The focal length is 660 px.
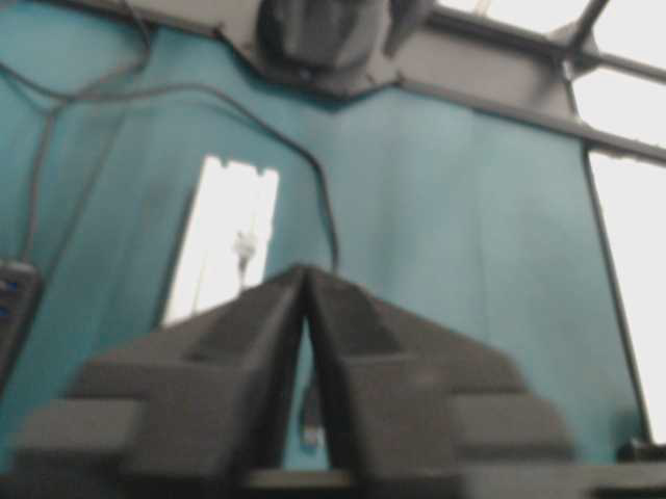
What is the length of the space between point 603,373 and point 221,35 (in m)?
0.50

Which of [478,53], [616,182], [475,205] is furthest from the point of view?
[478,53]

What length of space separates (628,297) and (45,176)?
53.0 centimetres

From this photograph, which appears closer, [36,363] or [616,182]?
[36,363]

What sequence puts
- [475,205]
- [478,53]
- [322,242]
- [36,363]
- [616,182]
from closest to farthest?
1. [36,363]
2. [322,242]
3. [475,205]
4. [616,182]
5. [478,53]

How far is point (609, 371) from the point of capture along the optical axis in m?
0.56

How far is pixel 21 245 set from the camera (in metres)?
0.48

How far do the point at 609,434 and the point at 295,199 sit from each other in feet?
1.04

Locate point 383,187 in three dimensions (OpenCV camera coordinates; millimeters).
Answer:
(59, -54, 617)

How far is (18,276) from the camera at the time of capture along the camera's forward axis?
0.45m

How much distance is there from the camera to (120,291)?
47.5cm

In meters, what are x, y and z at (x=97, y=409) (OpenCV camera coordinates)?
(-0.026, 0.019, 0.076)

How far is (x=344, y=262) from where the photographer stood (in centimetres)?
54.6

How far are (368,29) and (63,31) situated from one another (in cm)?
31.2

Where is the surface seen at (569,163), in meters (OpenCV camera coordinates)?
(0.273, -0.090, 0.725)

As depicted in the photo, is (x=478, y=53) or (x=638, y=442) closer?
(x=638, y=442)

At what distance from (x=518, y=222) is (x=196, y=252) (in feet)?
1.05

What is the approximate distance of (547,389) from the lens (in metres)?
0.53

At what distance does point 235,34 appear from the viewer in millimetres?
708

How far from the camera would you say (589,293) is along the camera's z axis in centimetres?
60.7

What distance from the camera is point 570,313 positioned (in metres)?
0.58

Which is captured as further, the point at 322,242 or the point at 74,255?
the point at 322,242

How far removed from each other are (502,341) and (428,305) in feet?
0.22
